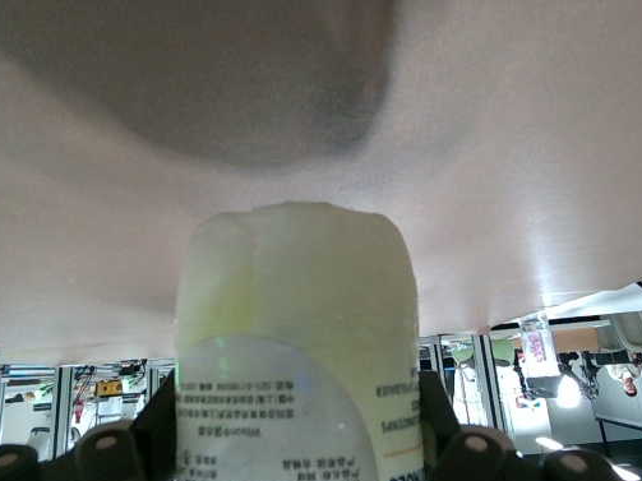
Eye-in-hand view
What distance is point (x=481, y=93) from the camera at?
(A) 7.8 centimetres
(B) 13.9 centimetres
B
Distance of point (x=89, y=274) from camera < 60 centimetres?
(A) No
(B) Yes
B
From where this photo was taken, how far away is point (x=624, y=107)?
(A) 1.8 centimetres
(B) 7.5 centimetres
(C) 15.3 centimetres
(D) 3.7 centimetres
C
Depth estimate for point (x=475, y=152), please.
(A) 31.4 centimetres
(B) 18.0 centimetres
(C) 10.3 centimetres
B
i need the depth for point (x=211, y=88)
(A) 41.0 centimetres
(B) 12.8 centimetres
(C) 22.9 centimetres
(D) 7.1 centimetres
B
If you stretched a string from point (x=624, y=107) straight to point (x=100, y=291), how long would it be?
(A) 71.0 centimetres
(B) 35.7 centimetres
B
